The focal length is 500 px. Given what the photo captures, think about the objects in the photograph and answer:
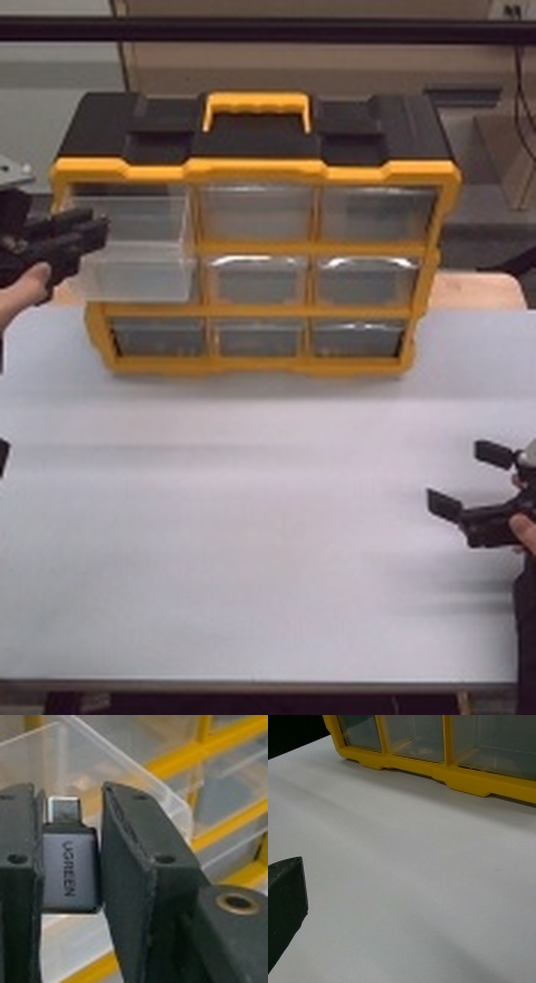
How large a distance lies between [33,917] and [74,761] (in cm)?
14.6

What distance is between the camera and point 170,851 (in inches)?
3.35

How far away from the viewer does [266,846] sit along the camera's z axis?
0.517 metres

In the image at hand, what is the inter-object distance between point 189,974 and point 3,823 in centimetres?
4.0

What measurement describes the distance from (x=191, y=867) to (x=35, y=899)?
0.025m

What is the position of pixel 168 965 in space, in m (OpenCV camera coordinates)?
(0.005, 0.019, 0.086)

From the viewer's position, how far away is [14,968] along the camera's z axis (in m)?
0.080

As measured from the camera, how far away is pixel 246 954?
0.220ft

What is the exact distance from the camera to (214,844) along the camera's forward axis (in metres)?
0.427

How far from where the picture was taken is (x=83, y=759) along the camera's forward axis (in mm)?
211

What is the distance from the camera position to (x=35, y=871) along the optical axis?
78mm

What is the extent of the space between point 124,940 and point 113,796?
0.032 metres

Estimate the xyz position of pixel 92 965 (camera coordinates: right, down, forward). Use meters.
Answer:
(-0.036, 0.096, 0.427)

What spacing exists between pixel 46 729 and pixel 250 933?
159mm

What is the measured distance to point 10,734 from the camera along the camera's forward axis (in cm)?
22.5

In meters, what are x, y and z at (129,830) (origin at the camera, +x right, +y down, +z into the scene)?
(-0.001, -0.003, 0.092)

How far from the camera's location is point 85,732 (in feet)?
0.658
